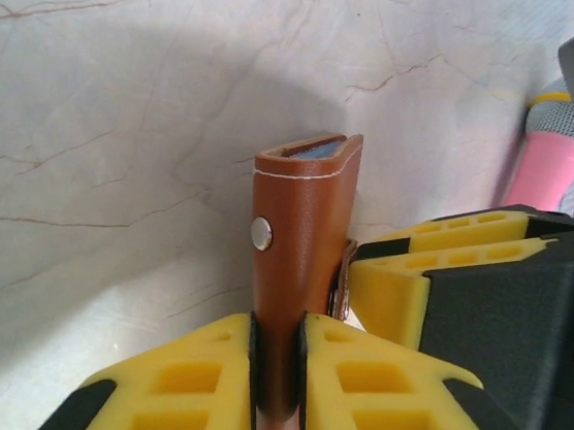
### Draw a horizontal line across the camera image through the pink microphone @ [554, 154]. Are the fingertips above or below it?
below

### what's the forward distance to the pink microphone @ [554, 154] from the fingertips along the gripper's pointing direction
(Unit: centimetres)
17.0 centimetres

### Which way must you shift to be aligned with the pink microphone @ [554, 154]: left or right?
right

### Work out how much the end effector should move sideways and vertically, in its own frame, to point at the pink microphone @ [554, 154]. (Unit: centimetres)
right: 17.8 centimetres; down: 2.3 centimetres

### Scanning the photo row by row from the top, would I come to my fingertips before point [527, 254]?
no

